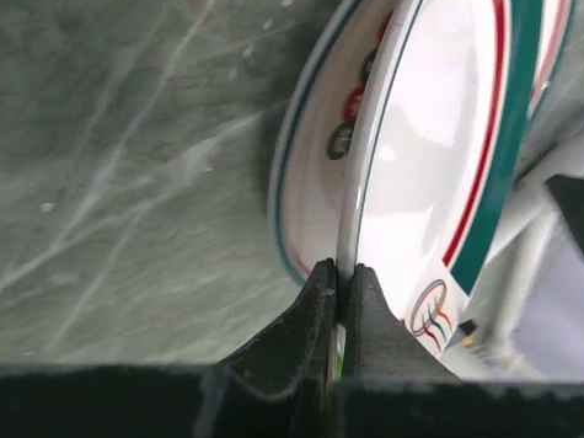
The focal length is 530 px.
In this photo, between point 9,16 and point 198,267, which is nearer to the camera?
point 9,16

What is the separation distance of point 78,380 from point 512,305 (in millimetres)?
621

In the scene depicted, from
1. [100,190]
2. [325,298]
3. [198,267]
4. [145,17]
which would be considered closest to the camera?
[325,298]

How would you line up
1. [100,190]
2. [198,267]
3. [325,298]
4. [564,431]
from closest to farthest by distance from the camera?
[564,431], [325,298], [100,190], [198,267]

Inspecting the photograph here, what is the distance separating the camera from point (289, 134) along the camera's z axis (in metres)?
0.196

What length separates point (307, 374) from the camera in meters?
0.075

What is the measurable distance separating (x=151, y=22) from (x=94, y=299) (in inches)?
3.81

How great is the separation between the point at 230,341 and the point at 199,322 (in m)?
0.031

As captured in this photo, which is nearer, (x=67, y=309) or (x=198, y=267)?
(x=67, y=309)

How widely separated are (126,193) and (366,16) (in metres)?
0.099

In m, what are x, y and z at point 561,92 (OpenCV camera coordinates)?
(0.205, -0.096, 0.378)

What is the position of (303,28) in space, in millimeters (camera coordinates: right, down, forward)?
(4, -65, 183)

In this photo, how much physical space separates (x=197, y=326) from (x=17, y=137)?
12.2 cm

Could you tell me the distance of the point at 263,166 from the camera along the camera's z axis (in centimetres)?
21.0

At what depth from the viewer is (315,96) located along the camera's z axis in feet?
0.626

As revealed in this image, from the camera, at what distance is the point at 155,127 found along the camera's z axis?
0.553 ft

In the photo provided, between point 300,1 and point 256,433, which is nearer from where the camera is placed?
point 256,433

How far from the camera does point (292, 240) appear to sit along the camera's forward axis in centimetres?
21.7

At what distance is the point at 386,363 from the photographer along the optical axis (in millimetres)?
78

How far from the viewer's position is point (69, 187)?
0.162m

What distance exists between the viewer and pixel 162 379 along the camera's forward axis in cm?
3.6

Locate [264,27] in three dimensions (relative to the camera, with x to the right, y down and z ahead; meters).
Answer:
(-0.008, -0.061, 0.172)

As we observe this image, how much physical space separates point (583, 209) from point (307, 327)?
1.022 feet
